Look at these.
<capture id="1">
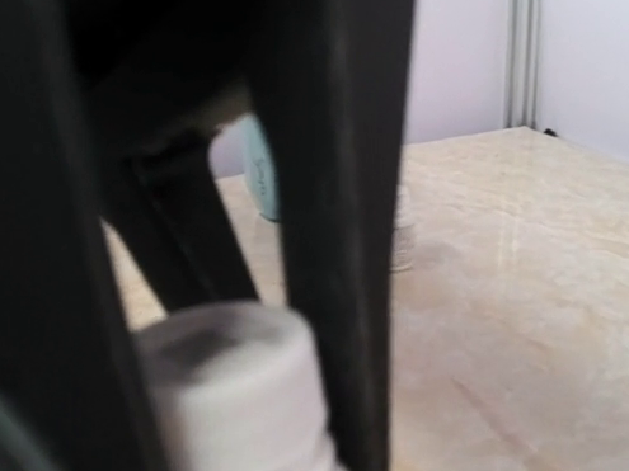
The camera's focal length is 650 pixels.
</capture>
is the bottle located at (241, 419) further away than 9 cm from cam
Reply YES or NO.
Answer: NO
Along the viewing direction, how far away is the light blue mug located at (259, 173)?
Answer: 54.2 cm
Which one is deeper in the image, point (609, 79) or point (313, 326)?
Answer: point (609, 79)
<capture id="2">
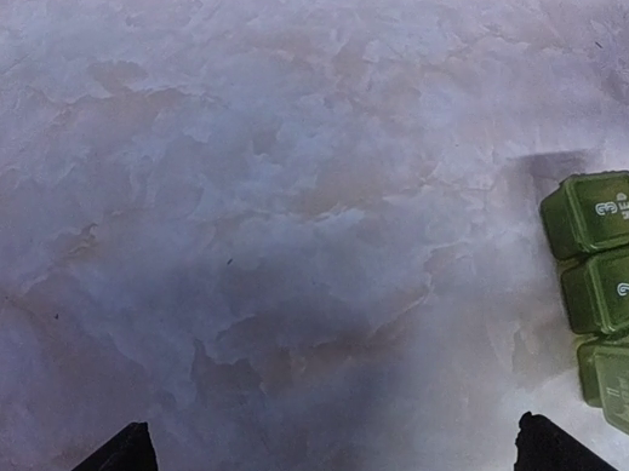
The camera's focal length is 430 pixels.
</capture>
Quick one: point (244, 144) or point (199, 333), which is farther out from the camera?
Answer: point (244, 144)
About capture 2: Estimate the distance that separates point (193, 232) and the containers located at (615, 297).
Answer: 14.7 cm
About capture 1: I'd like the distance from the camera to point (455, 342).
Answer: 38.1 cm
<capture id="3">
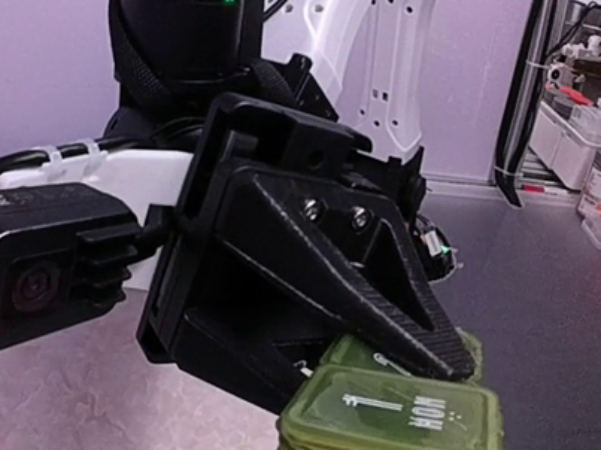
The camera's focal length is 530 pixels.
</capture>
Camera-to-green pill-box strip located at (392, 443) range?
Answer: 8.6 cm
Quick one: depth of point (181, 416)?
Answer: 40.9 cm
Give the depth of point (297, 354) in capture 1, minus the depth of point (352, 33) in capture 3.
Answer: -23.4 cm
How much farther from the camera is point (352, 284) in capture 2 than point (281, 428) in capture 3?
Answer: 4.9 cm
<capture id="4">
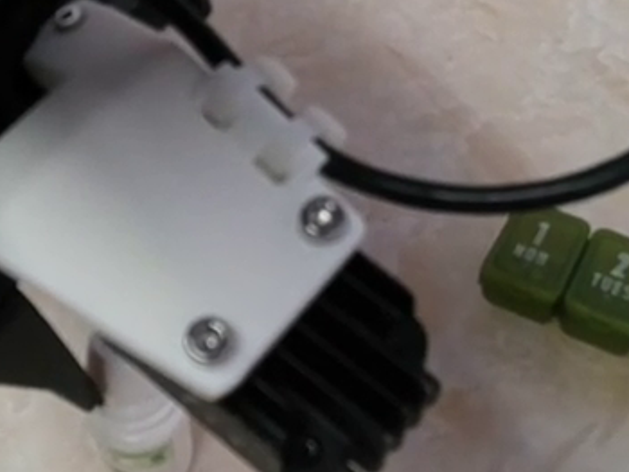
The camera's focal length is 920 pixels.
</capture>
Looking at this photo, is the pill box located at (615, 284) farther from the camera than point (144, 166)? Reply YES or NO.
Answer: YES
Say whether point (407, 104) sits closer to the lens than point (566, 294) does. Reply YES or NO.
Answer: NO
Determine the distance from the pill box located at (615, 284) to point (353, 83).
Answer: 16.2 cm
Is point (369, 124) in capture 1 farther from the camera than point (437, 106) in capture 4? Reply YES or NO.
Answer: NO
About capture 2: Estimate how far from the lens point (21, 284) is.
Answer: 13.0 cm
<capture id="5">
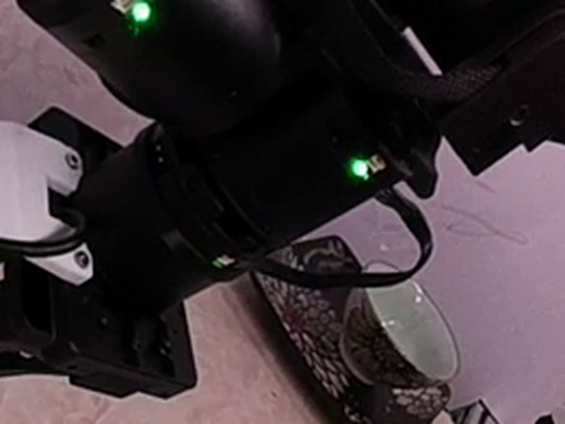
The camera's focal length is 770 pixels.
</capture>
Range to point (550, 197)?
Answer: 74.0 cm
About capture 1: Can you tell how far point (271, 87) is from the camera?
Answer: 7.5 cm
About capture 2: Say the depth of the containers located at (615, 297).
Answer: 12.1 cm
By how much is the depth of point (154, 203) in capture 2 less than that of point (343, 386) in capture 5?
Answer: 45.3 cm
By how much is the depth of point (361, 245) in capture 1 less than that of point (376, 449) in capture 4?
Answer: 5.5 cm
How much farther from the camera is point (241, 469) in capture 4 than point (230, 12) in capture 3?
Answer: 7.4 cm
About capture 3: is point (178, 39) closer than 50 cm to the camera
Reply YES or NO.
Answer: YES
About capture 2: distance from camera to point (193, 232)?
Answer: 14.1 cm
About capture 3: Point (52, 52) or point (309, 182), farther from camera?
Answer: point (52, 52)
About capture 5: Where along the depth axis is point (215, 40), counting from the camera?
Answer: 18.9 cm
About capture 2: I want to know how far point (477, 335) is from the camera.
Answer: 13.9 cm
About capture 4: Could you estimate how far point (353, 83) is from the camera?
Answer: 40.9 cm
